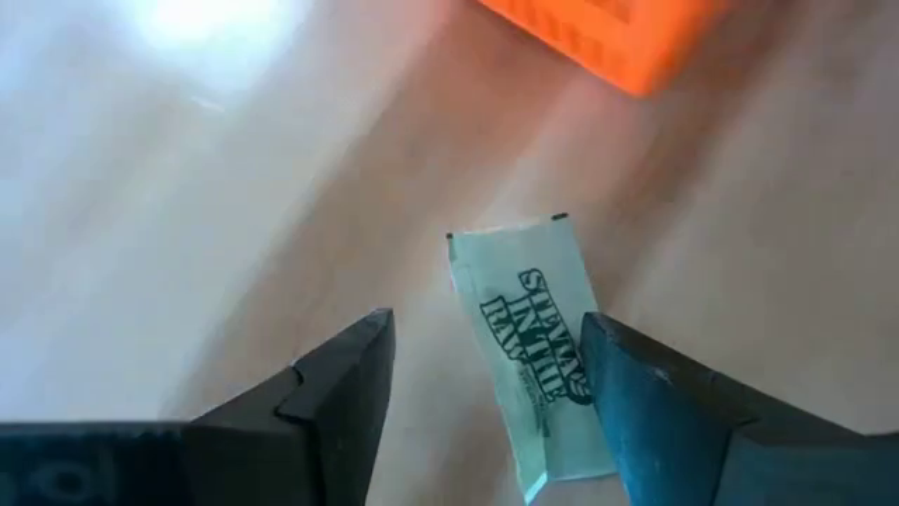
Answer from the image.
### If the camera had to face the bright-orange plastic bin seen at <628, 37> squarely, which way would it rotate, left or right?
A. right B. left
A. right

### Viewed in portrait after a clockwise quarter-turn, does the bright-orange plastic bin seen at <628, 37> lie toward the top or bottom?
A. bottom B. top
A. bottom

